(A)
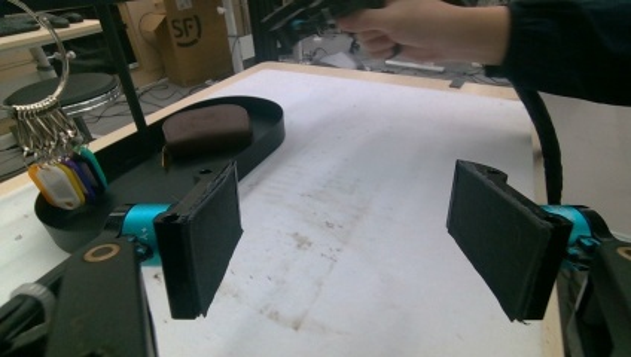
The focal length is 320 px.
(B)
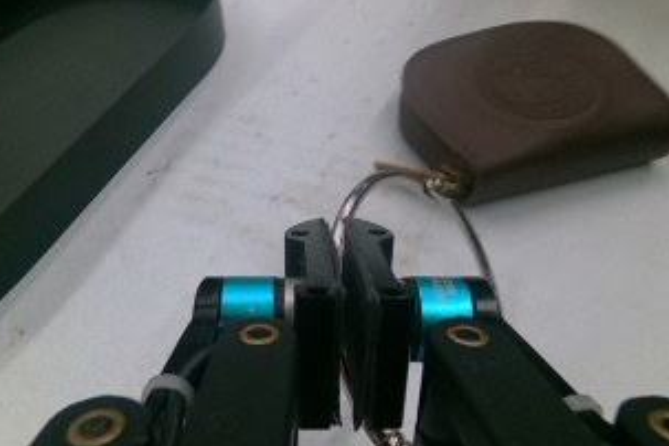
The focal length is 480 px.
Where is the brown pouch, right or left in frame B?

Right

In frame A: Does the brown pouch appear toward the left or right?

Left

